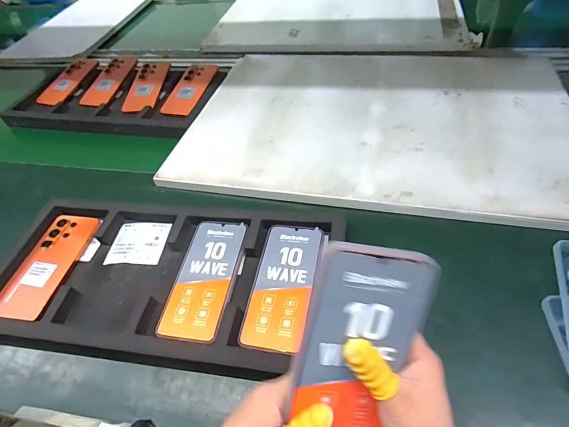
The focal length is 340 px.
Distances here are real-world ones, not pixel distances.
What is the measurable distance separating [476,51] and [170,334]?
0.85 m

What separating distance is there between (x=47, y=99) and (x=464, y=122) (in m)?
0.94

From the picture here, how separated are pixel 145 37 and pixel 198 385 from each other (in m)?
1.18

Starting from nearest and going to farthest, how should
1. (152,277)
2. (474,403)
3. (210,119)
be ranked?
1. (474,403)
2. (152,277)
3. (210,119)

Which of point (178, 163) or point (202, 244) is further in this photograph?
point (178, 163)

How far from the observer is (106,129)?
756 mm

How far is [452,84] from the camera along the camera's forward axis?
67.4 centimetres

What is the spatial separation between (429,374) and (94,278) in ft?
1.50

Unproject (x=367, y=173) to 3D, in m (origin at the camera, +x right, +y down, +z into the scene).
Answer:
(0.132, -0.063, 0.543)

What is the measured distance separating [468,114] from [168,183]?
21.40 inches

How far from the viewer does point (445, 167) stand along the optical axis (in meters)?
0.53

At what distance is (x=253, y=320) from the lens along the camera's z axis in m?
0.41

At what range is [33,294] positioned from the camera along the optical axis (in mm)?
481

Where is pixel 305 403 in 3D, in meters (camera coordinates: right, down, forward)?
(0.015, 0.132, 0.241)

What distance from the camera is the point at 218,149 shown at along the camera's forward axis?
63.3 centimetres

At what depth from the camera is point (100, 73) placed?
2.865 ft

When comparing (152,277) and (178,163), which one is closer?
(152,277)

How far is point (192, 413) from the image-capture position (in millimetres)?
378

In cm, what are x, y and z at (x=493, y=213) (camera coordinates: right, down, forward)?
(28.7, 0.0, 46.5)

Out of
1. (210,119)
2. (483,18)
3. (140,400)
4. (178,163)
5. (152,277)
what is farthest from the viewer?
(483,18)

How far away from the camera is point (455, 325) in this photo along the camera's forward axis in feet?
1.33

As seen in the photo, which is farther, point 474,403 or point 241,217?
point 241,217

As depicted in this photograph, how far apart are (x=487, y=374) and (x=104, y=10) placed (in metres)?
1.68
